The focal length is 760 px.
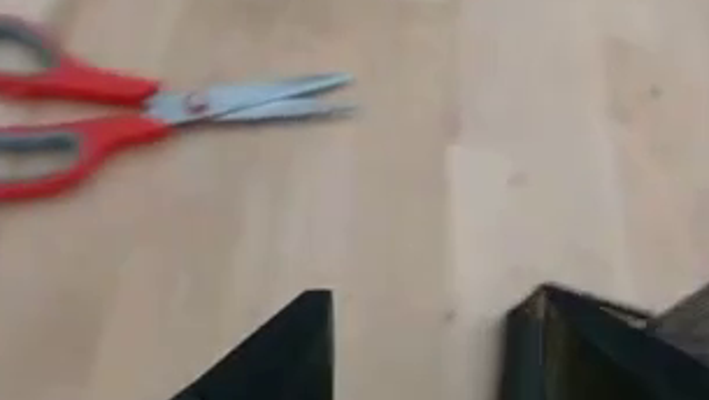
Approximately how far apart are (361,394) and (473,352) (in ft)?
0.17

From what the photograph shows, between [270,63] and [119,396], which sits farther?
[270,63]

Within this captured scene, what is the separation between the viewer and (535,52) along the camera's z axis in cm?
41.6

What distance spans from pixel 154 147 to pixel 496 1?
216 millimetres

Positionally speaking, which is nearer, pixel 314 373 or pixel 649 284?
pixel 314 373

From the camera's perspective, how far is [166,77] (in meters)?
0.35

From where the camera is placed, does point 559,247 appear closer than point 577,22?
Yes

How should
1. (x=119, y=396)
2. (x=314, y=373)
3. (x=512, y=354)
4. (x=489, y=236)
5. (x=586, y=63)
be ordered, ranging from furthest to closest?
(x=586, y=63) > (x=489, y=236) > (x=512, y=354) > (x=119, y=396) > (x=314, y=373)

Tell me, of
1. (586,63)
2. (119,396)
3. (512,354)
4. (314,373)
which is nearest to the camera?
(314,373)

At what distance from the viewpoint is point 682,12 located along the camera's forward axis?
0.47 m

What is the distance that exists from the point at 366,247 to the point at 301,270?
0.03 meters

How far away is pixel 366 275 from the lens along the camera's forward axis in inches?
12.71

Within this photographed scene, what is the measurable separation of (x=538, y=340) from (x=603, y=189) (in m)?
0.10

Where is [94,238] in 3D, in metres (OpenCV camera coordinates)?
(-0.104, 0.015, 0.302)

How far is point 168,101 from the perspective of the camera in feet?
1.10

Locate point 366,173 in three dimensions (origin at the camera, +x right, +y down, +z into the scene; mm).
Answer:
(5, -12, 348)

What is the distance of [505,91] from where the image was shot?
1.298 feet

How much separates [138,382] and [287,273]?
7.3 cm

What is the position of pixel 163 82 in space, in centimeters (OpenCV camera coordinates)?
(-8.8, -5.4, 34.6)

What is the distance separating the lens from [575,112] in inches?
15.76

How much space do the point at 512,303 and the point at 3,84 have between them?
240 mm

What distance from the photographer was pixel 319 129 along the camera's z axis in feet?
1.16

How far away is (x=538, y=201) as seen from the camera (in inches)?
14.38
